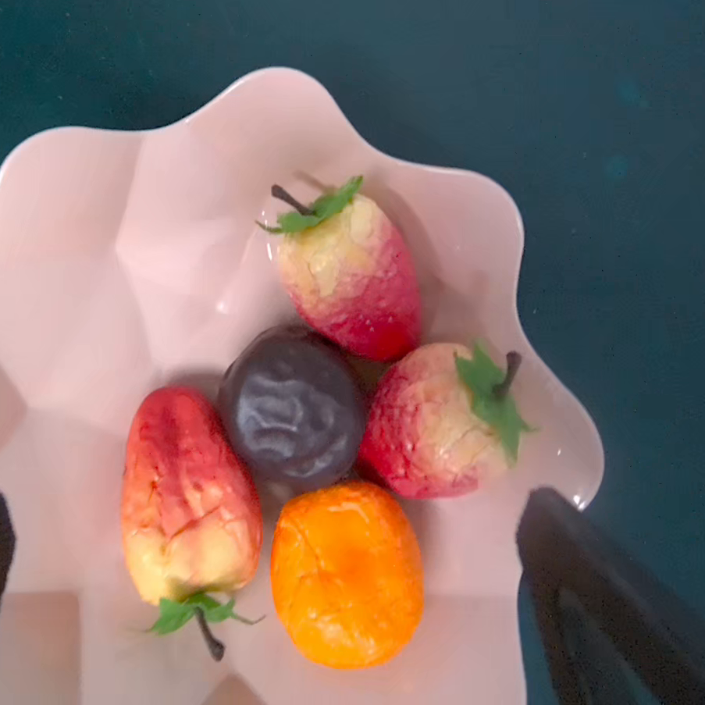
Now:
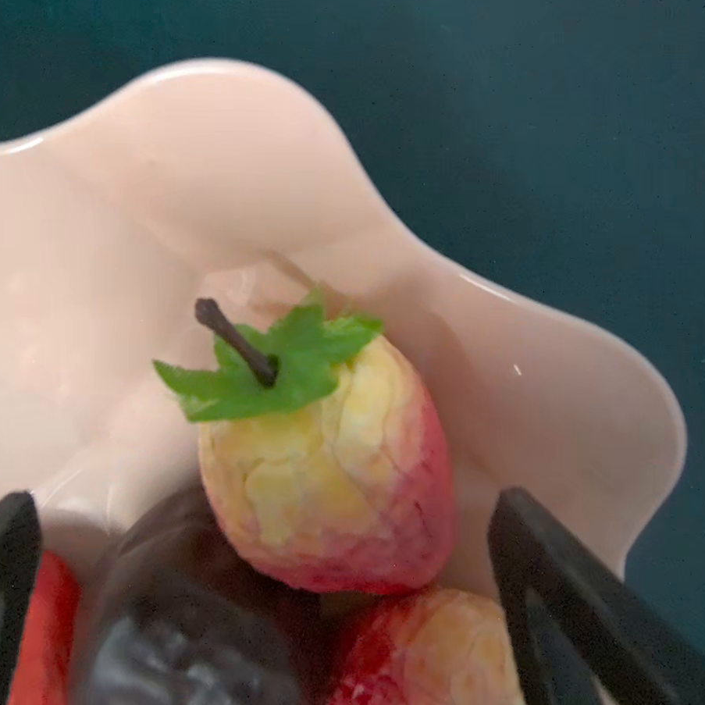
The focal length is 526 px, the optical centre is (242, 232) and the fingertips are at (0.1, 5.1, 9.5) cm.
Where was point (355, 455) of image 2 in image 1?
[360, 236]
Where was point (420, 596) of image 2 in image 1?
[408, 343]
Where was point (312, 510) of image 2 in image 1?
[343, 267]
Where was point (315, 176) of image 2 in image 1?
[319, 122]
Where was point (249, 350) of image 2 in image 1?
[300, 205]
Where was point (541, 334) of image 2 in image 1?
[447, 184]
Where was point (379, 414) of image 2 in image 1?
[368, 218]
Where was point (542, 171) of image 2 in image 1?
[450, 126]
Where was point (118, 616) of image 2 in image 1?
[244, 375]
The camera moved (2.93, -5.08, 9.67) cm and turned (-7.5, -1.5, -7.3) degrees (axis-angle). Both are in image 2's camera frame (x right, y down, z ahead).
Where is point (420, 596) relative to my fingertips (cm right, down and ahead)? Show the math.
Same point in image 1: (408, 343)
Lens distortion: small
Without the rotation = (408, 343) rotated by (7.5, 1.5, 7.3) degrees = (409, 294)
Shift in y = 294 - 596 = -302 px
Pixels from centre = 294 - 232 = 62 px
Depth = (focal length * move down - pixels from centre * move ahead) / shift = (526 * (-5.08) - 62 * 9.67) / (-302) = (-2672.08 - 599.54) / (-302) = -3271.62 / (-302) = 10.8 cm
Right of the camera ~ 3.7 cm
Down from the camera ~ 7.0 cm
From the fingertips = (right, down, depth) - fingertips = (3.7, 7.0, 10.8) - (0.1, 5.1, 9.5) = (3.6, 1.9, 1.3) cm
Between the fingers? no
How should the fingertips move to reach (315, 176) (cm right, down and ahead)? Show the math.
Same point in image 1: (319, 122)
Lens distortion: small, but non-square pixels can throw off triangulation
Depth by eye ~ 10.9 cm
Right of the camera = (x - centre x) * depth / focal length = (315 - 242) * 10.9 / 526 = 1.5 cm
Down from the camera = (y - centre y) * depth / focal length = (176 - 232) * 10.9 / 526 = -1.2 cm
From the fingertips = (right, down, depth) - fingertips = (1.5, -1.2, 10.9) - (0.1, 5.1, 9.5) = (1.4, -6.3, 1.4) cm
Between the fingers? no
